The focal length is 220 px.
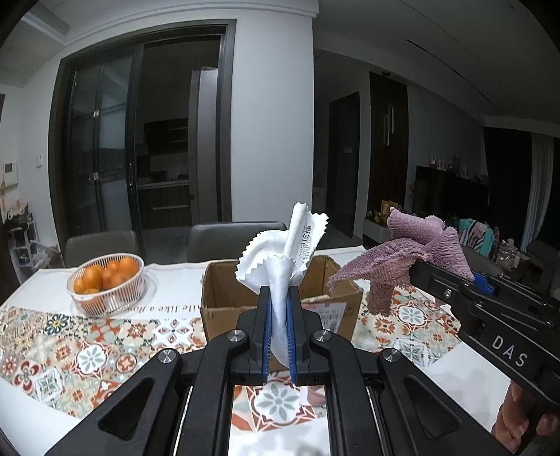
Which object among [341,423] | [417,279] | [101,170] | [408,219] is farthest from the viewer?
[101,170]

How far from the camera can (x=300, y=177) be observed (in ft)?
5.184

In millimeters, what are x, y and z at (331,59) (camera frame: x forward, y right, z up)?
(2096, 622, 2043)

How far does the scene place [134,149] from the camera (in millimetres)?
1307

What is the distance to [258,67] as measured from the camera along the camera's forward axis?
4.167 ft

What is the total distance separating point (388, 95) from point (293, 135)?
1903 millimetres

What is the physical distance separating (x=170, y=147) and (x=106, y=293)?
10.936 feet

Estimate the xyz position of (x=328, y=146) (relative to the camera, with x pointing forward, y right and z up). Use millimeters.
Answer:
(3587, 821, 1397)

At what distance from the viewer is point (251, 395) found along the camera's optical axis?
27.7 cm

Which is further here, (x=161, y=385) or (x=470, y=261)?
(x=470, y=261)

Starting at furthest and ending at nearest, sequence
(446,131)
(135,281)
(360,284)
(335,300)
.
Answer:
(446,131) > (360,284) > (135,281) > (335,300)

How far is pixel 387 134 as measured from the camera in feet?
7.866

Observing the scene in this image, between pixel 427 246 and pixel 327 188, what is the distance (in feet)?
12.356

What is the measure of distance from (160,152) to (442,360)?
3.850 meters

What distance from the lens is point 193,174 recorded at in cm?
162.8

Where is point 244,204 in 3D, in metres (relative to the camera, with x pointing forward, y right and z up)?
(1.535, -0.243, 0.163)

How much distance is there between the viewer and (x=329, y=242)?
3.002 meters

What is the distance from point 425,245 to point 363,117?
2.972 m

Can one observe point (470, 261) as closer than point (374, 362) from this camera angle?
No

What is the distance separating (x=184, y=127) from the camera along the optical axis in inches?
118.88

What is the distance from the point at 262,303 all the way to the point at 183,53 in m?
2.934

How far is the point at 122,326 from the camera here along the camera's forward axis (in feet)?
1.263

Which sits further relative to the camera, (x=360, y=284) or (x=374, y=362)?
(x=360, y=284)
